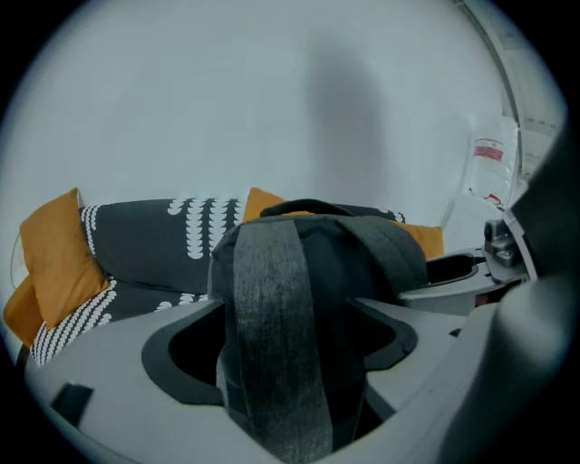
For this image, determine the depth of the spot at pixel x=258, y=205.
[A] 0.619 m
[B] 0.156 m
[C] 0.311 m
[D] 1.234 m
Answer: C
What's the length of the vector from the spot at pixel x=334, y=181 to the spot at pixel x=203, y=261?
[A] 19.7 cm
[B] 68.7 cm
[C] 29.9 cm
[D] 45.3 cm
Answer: D
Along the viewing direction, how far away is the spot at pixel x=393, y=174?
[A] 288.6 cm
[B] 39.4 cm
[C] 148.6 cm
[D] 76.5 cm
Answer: B
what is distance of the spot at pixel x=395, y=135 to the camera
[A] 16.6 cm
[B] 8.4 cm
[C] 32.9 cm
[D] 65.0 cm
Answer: C
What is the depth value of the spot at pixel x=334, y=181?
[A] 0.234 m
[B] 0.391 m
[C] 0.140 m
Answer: B
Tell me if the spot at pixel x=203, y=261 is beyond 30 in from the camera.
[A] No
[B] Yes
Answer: A
